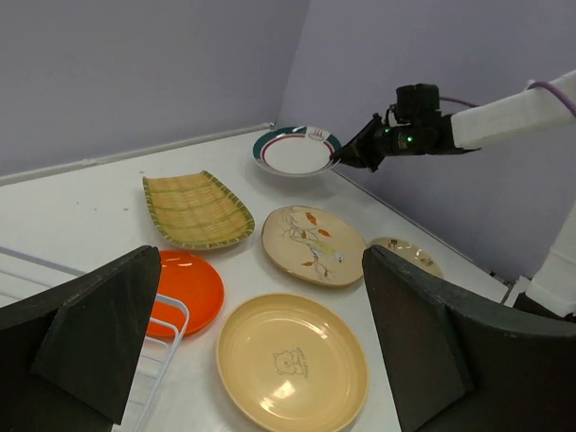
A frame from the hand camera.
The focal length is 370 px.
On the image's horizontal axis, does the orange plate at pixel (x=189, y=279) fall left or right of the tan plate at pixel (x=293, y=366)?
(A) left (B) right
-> A
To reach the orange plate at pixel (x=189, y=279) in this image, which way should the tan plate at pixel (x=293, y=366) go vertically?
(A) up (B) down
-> A
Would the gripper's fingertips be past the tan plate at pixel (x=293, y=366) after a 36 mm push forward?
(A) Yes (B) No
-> B
